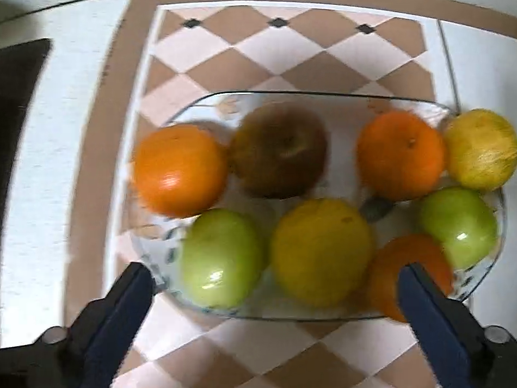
With y measured upward from the image's bottom edge, which of the dark red apple or the yellow citrus at (321, 252) comes first when sorting by y ascending?
Answer:
the yellow citrus
Printing this photo line by line beginning at the top, would the yellow-green citrus at (481, 148) start printing earlier than the yellow citrus at (321, 252)?
Answer:
yes
When swapping the yellow-green citrus at (481, 148) and the dark red apple, which object travels toward the right of the frame: the dark red apple or the yellow-green citrus at (481, 148)?
Answer:
the dark red apple
Suppose the camera faces due south. Is the yellow-green citrus at (481, 148) on the east or west side of the dark red apple?
Answer:
west
